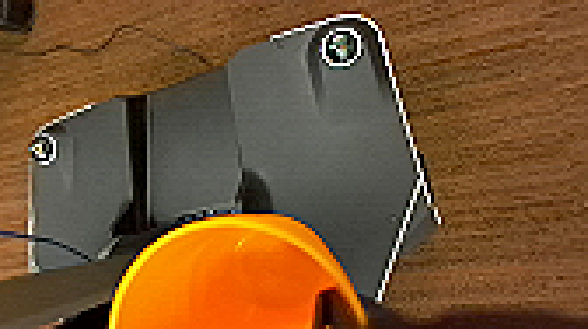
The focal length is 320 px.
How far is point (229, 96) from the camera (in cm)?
52.1
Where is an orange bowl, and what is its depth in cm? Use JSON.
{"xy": [232, 274], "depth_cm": 16.1}
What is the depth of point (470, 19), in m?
0.48
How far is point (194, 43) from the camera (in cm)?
74.4
